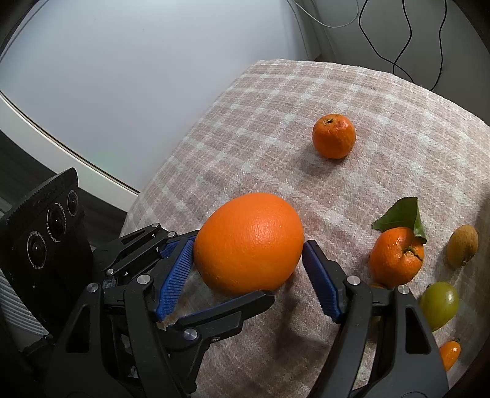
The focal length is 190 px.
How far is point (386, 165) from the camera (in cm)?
12.6
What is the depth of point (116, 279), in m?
0.107
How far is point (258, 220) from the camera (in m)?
0.100
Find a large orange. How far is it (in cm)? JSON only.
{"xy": [249, 245], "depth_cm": 9.4}
